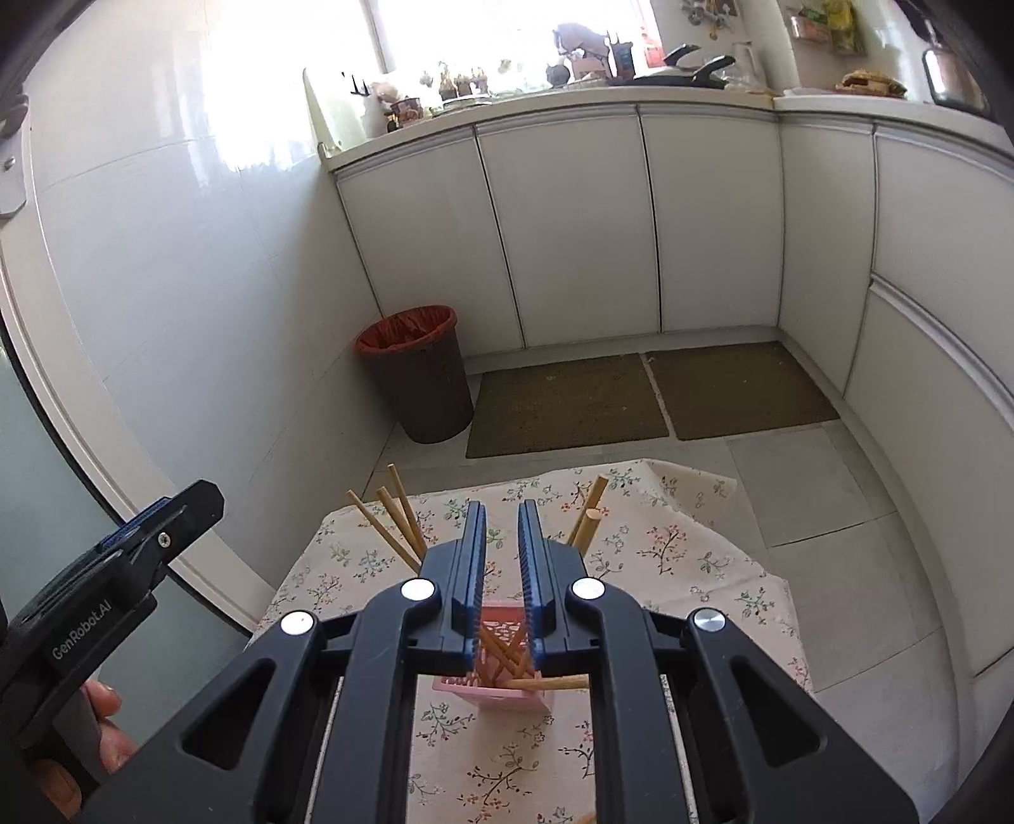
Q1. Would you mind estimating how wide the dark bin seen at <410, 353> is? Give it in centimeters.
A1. 21.7 centimeters

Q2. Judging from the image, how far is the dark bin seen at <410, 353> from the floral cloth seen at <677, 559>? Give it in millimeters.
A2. 685 millimeters

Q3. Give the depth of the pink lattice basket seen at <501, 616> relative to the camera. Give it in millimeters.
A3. 274 millimeters

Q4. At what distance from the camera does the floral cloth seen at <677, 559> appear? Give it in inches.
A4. 14.1 inches

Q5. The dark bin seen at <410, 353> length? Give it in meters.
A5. 0.366 meters

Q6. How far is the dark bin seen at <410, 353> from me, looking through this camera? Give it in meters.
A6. 0.844 meters

